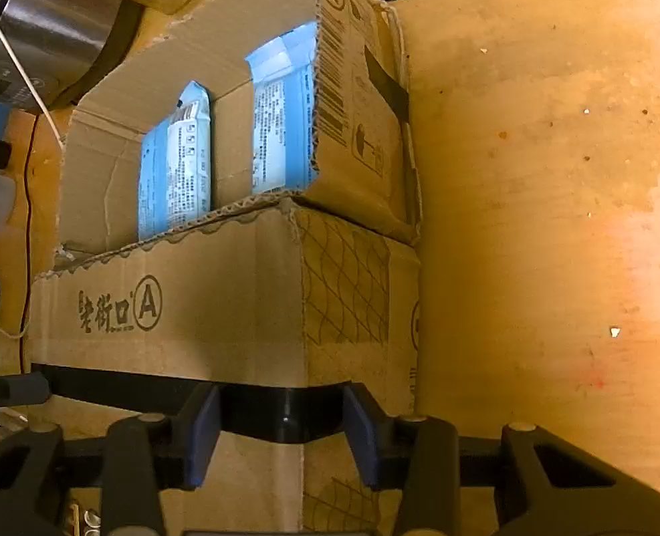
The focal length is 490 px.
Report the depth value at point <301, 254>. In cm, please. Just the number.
14.2

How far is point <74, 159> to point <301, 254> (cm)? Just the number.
25.7

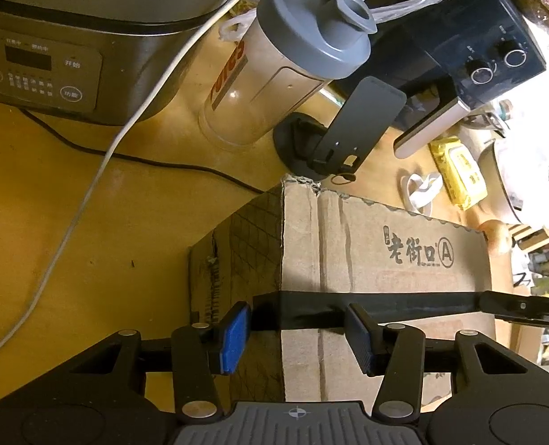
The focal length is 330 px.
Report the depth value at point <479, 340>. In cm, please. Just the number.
7.9

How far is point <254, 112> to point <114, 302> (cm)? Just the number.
19.9

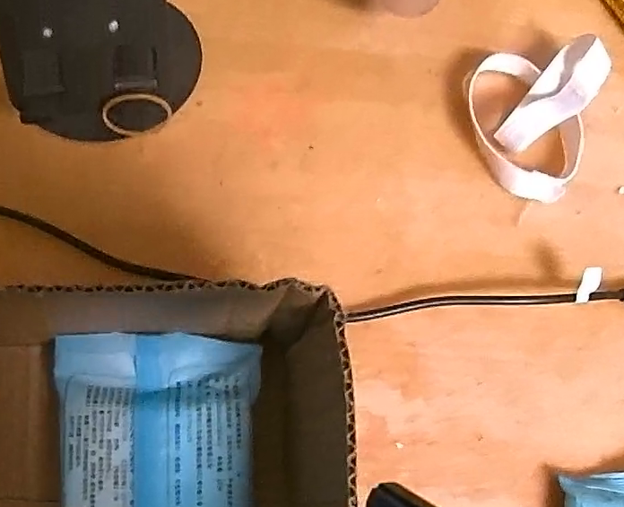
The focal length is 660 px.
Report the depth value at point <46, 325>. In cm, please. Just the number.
22.4

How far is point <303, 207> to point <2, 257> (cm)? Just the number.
13.4

